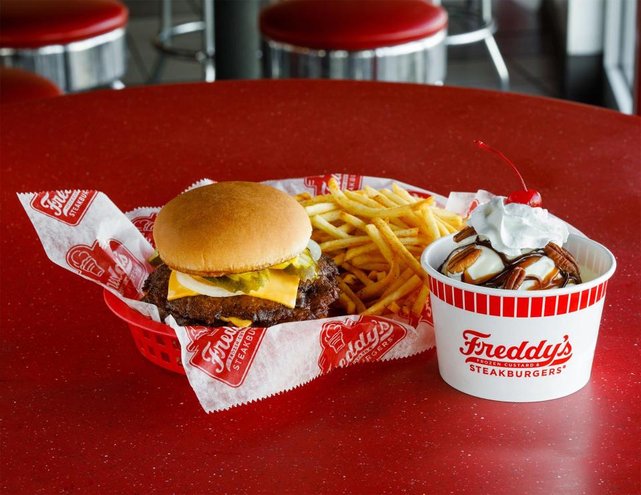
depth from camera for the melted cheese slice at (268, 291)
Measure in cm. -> Looks like 87.7 cm.
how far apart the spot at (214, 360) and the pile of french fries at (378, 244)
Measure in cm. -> Somewhere around 16.2 cm.
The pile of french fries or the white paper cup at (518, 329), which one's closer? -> It looks like the white paper cup is nearer.
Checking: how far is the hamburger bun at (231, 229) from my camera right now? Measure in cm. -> The camera is 85.4 cm from the hamburger bun at (231, 229).
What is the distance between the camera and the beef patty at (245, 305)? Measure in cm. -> 88.2 cm from the camera.
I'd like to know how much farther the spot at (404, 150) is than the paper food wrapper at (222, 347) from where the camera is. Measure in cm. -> 42.6 cm, approximately.
